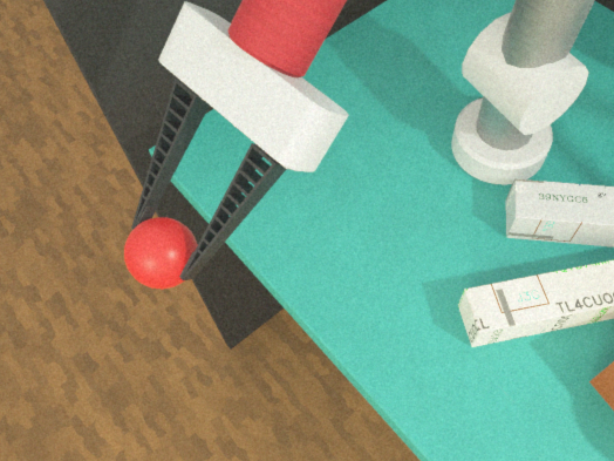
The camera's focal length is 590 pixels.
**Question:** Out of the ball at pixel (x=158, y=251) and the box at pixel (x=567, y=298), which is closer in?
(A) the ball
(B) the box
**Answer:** A

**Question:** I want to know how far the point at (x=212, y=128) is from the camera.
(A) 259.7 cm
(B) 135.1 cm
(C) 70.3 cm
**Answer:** C

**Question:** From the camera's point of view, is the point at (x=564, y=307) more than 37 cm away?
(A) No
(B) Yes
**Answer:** B

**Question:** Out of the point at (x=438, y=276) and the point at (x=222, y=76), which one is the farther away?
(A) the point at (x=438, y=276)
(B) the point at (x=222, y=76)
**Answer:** A

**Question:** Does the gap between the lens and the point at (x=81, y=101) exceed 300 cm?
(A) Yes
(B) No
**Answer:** B

